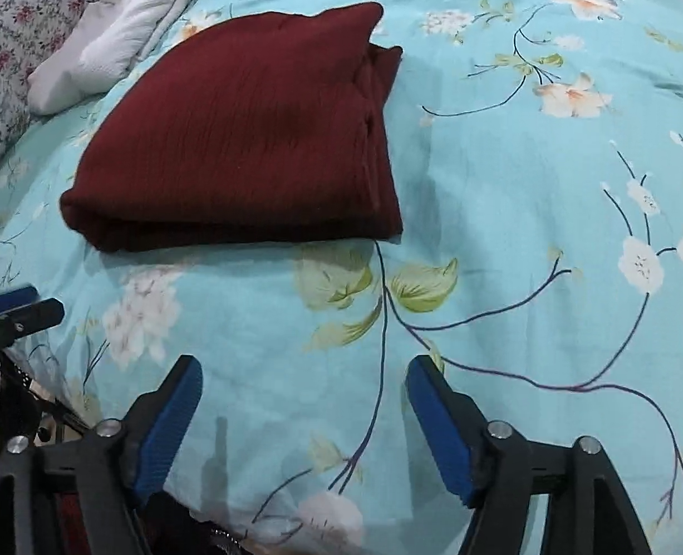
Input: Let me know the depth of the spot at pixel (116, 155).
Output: 17.5 centimetres.
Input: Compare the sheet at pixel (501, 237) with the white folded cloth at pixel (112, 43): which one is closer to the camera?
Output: The sheet.
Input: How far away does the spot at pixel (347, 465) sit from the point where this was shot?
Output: 12.5 centimetres.
